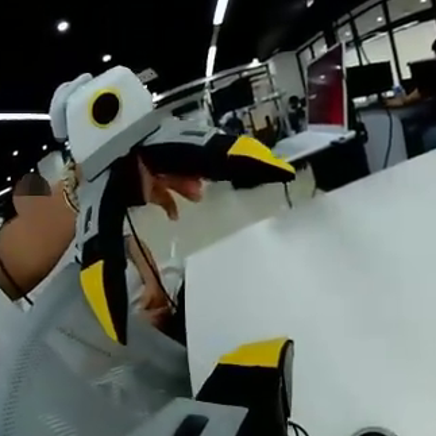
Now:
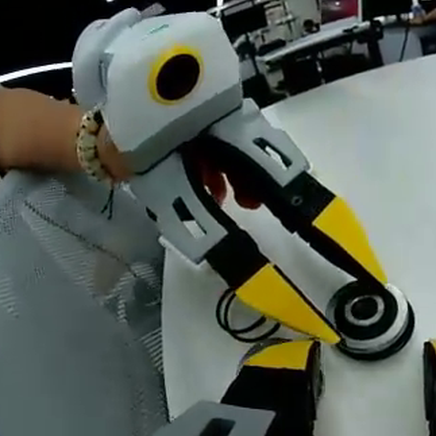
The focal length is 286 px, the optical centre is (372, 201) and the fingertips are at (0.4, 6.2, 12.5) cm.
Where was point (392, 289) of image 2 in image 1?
[388, 434]
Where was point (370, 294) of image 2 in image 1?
out of view
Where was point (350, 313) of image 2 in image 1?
out of view
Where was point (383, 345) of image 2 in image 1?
out of view
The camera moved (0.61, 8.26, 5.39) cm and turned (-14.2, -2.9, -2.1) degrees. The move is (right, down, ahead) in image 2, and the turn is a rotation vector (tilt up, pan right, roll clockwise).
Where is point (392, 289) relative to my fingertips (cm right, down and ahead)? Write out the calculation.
In image 1: (388, 434)
Lens distortion: too large to triangulate
Depth by eye ≈ 14.0 cm
Right of the camera ≈ 1.0 cm
Down from the camera ≈ 4.5 cm
Offset = (right, down, depth) - fingertips = (1.0, 4.5, 14.0) - (0.4, 6.2, 12.5) = (0.6, -1.7, 1.5) cm
Between the fingers? maybe
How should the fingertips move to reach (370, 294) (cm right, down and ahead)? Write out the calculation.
In image 1: out of view, so can't triangulate
Depth by eye ≈ 13.8 cm
Right of the camera ≈ -0.1 cm
Down from the camera ≈ 4.7 cm
Offset = (right, down, depth) - fingertips = (-0.1, 4.7, 13.8) - (0.4, 6.2, 12.5) = (-0.5, -1.5, 1.3) cm
Between the fingers? maybe
